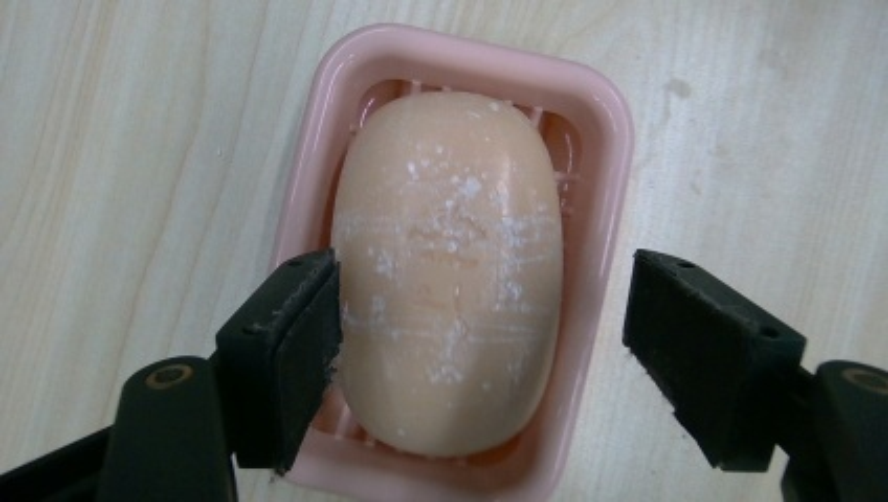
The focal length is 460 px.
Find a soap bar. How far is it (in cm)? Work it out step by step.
Position in the image: (449, 214)
Edge pixels: (447, 93), (447, 454)
Size in the image = 454 − 93 = 361 px
Real size ≈ 8.8 cm
Depth = focal length × real size ÷ size in the image = 460 × 8.8 ÷ 361 = 11.2 cm
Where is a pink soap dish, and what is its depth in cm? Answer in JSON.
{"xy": [390, 61], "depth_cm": 12.4}
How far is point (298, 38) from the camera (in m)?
0.147
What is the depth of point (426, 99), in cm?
11.1
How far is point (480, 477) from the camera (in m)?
0.120
